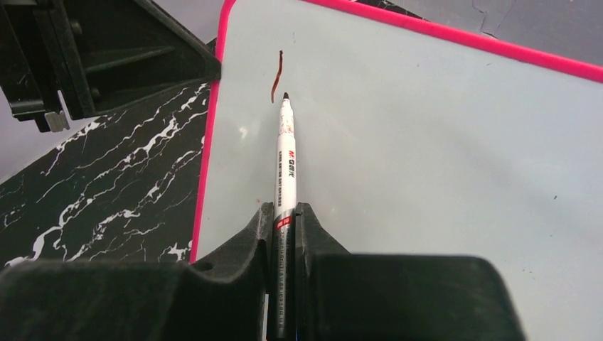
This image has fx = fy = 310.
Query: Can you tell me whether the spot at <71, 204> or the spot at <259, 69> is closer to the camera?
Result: the spot at <259, 69>
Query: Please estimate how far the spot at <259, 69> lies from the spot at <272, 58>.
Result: 1.1 cm
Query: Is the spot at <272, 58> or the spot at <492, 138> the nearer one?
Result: the spot at <492, 138>
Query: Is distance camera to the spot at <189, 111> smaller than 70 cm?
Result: yes
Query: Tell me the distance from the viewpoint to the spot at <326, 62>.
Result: 16.6 cm
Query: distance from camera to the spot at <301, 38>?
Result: 16.7 cm
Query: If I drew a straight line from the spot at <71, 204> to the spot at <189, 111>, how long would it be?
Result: 19.2 cm
